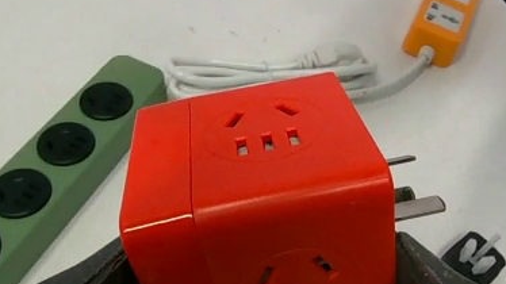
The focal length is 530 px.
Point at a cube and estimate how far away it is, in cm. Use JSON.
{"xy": [263, 222], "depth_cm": 11.1}
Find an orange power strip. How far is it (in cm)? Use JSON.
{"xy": [449, 6], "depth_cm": 50.1}
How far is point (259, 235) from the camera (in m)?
0.112
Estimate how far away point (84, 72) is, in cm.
42.8
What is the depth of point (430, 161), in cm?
42.8
